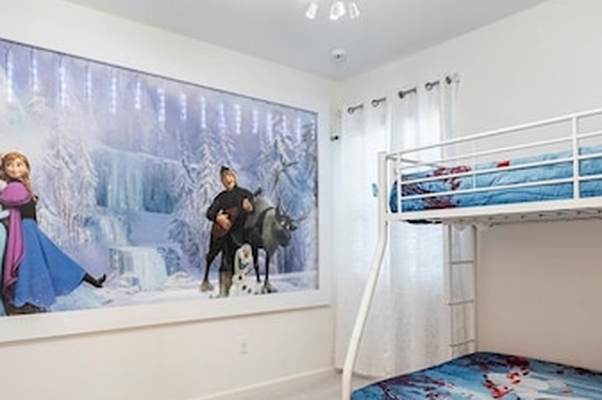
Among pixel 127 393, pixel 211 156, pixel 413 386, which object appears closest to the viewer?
pixel 413 386

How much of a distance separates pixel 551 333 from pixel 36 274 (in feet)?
10.5

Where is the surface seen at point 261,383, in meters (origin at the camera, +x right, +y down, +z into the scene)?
(-0.32, 1.48, 3.46)

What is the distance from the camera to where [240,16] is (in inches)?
123

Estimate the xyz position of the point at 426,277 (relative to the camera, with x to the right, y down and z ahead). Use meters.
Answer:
(0.93, 0.61, 3.46)

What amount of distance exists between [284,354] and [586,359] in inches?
82.2

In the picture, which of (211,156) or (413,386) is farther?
(211,156)

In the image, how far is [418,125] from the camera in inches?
144

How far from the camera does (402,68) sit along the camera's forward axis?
386cm

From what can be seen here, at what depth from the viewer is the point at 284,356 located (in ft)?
12.0

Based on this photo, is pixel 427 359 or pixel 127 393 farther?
pixel 427 359

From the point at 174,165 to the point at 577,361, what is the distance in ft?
9.48

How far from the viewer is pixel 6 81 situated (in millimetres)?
2518

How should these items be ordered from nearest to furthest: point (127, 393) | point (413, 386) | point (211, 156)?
point (413, 386)
point (127, 393)
point (211, 156)

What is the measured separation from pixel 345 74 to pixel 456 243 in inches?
71.4

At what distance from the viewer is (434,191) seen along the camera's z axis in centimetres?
256

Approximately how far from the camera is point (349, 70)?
4.11 metres

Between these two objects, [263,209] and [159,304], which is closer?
[159,304]

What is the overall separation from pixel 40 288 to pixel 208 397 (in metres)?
1.41

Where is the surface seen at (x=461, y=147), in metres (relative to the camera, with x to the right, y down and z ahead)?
(1.15, -0.36, 3.45)

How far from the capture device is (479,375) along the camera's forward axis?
254cm

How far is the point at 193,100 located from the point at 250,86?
0.56 metres

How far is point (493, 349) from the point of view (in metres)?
3.17
